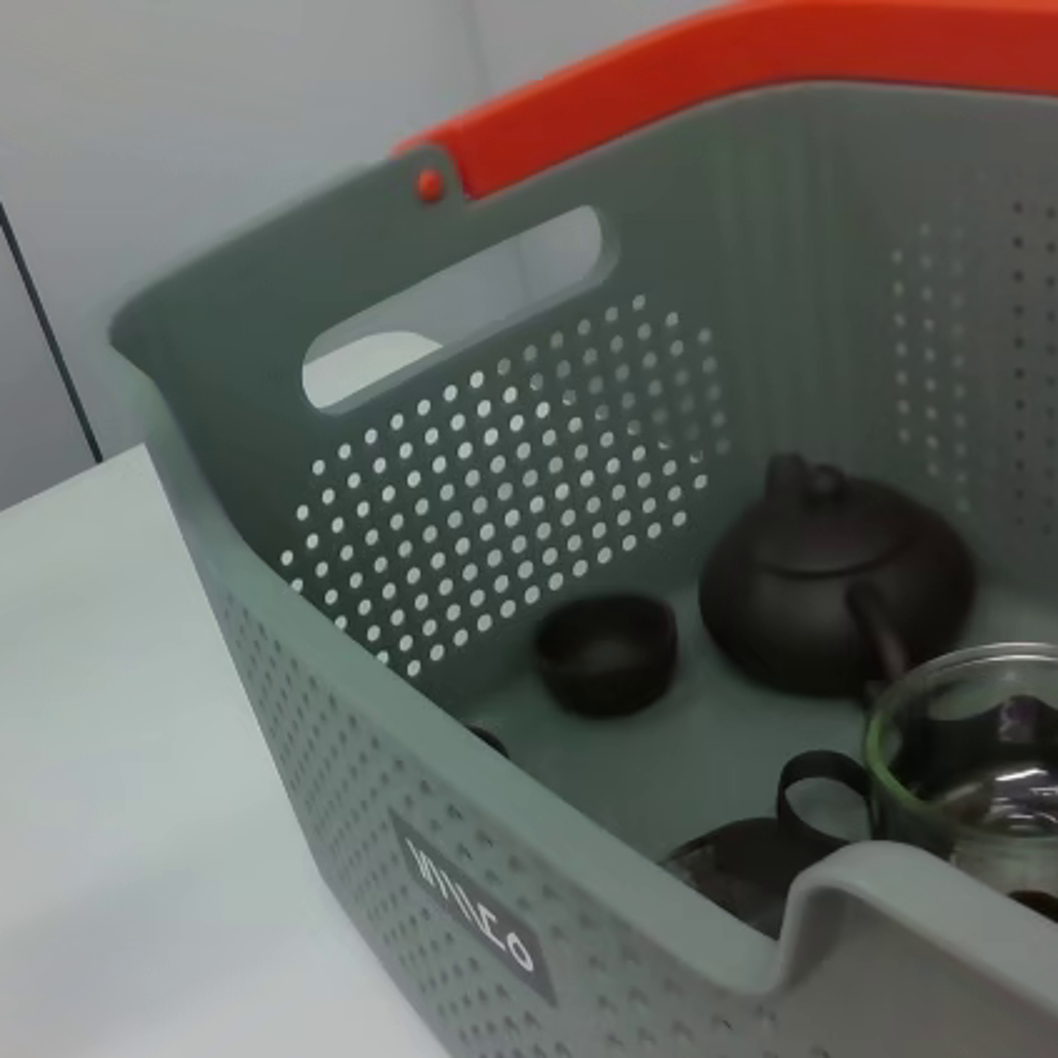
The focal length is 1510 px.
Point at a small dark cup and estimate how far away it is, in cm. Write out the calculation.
Pixel: (606, 651)
Endpoints: (536, 656), (676, 656)
Size in pixels = 676 - 536 = 140 px
Real size ~ 4.5 cm
Distance = focal length * real size / size in pixels = 1510 * 4.5 / 140 = 48.5 cm
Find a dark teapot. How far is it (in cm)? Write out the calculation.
Pixel: (839, 586)
Endpoints: (787, 688), (886, 489)
Size in pixels = sqrt((886 - 787)**2 + (688 - 489)**2) = 222 px
Real size ~ 7.0 cm
Distance = focal length * real size / size in pixels = 1510 * 7.0 / 222 = 47.6 cm
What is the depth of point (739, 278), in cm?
49.0
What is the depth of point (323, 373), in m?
0.80
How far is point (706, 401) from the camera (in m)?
0.51
